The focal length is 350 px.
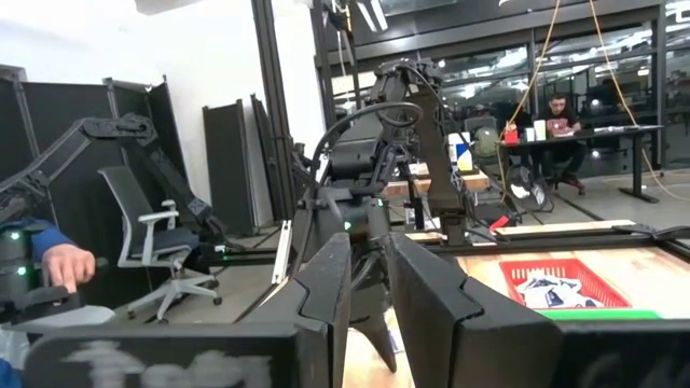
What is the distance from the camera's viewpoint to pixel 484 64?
165.60 inches

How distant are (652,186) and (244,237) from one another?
465.1cm

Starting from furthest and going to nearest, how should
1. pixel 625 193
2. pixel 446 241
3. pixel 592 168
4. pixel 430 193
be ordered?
1. pixel 592 168
2. pixel 625 193
3. pixel 446 241
4. pixel 430 193

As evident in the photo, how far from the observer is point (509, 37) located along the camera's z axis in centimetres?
413.0

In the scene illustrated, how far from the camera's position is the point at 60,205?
7.514 ft

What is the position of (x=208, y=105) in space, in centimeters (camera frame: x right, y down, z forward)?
(-145.3, -94.5, 380.2)

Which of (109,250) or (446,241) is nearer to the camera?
(446,241)

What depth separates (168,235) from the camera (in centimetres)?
258.0

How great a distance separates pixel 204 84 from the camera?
378.6cm

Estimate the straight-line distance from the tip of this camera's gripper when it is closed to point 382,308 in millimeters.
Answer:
266

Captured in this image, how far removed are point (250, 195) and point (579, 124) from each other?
148.39 inches

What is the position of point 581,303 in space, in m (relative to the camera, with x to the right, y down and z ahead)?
(0.283, 0.132, 0.413)

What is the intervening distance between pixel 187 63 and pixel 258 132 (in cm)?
102.7

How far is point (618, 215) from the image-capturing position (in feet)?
10.766

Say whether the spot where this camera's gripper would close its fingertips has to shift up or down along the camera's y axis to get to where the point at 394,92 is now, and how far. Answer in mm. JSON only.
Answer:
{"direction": "up", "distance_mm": 158}

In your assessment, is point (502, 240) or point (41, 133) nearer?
point (502, 240)

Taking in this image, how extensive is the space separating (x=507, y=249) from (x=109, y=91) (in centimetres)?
332.4

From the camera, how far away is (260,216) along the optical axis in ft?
12.913

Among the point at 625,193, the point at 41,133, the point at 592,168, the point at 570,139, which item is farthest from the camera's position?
the point at 592,168

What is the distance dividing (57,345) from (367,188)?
1.173ft

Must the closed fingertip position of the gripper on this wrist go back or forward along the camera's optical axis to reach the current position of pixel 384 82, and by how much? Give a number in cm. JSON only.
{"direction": "forward", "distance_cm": 39.1}

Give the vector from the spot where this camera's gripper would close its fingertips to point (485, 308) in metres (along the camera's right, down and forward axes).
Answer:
(0.015, 0.002, -0.047)

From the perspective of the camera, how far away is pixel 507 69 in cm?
416.5

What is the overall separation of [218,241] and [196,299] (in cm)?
220.8

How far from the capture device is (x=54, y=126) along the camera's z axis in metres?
2.407

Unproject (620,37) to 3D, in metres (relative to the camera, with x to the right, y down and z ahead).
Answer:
(3.109, -1.738, 3.902)
